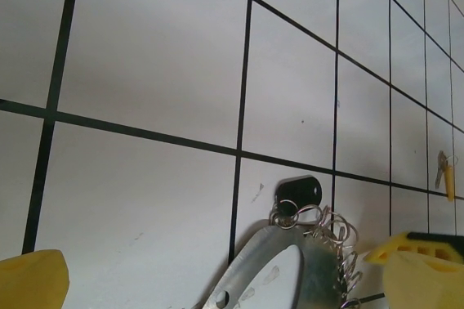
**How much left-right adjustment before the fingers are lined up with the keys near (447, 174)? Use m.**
0.290 m to the right

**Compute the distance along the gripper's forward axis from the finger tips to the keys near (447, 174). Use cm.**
28.9 cm

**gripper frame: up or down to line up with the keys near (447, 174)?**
down

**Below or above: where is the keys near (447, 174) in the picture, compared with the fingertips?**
above

